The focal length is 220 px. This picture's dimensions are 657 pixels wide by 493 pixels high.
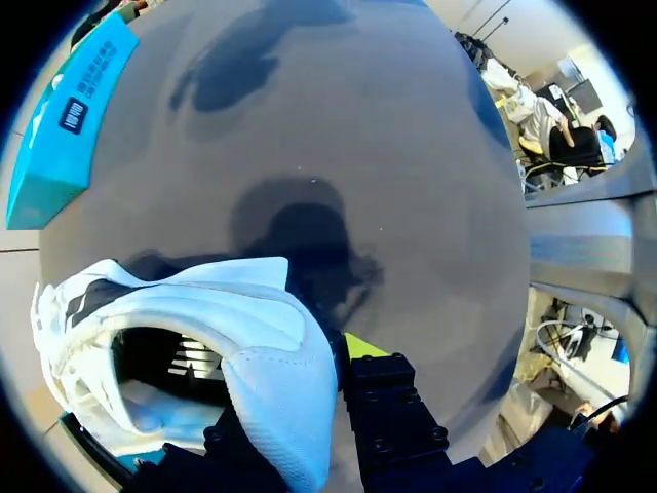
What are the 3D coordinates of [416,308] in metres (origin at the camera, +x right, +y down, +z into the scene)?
(0.092, 0.059, 0.205)

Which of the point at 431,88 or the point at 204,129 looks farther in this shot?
the point at 431,88

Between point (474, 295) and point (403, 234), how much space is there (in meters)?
0.124

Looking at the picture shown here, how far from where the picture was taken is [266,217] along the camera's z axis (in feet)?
0.616

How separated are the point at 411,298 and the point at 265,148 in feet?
0.672

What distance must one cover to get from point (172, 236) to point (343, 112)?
21.4cm

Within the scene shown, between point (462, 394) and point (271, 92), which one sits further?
point (462, 394)

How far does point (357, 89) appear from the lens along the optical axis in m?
0.190

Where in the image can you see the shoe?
[205, 329]

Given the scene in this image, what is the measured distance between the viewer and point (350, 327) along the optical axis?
19.9cm

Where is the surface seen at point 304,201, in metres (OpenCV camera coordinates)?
(-0.020, -0.044, 0.190)

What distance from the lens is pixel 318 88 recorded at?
18.6 centimetres

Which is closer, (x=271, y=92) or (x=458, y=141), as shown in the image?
(x=271, y=92)

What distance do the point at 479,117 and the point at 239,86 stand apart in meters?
0.316

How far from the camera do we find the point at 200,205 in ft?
0.594

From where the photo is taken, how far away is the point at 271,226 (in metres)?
0.189

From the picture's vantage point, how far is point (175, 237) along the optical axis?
179 mm

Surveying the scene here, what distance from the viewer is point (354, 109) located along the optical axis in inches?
7.50
